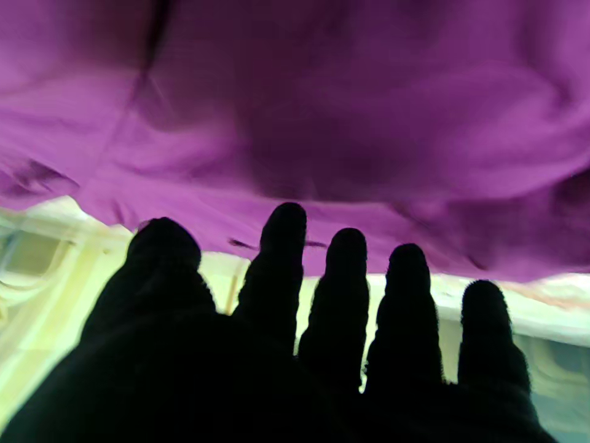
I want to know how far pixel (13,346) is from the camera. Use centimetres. 61.7 centimeters.
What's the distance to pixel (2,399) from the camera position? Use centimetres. 57.2 centimeters.
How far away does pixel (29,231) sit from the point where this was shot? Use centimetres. 70.3 centimeters.
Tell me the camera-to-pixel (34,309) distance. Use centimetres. 65.6 centimeters.
